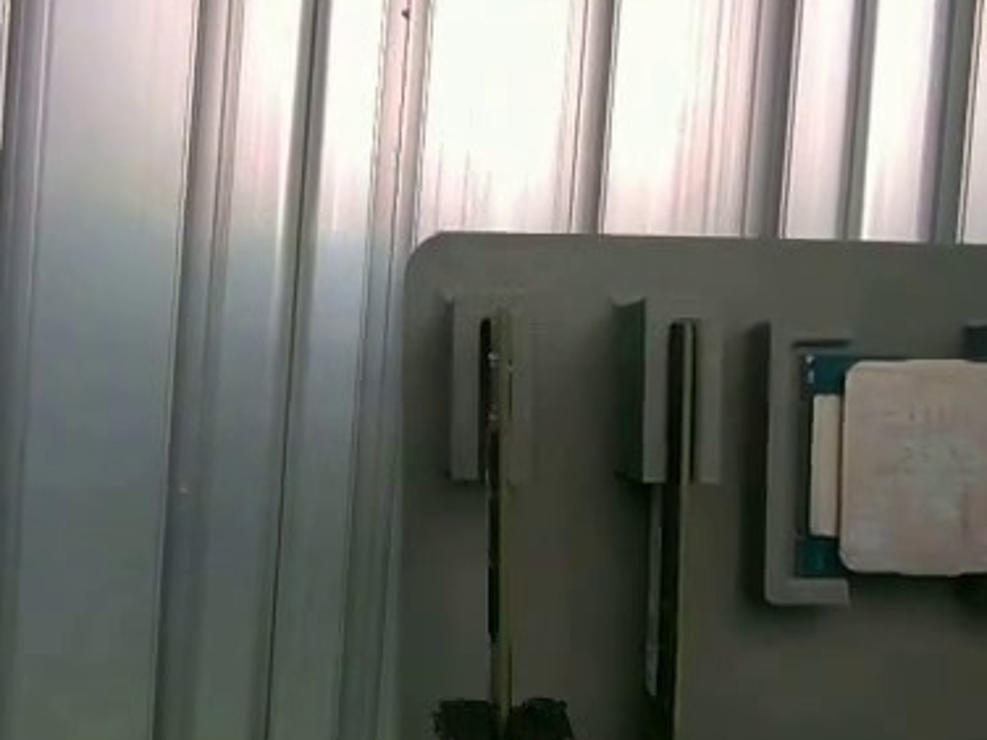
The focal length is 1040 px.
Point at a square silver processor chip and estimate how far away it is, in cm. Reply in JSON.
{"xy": [943, 439], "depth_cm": 20.7}
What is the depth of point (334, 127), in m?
0.221
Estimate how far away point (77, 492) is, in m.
0.221
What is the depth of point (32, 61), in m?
0.219
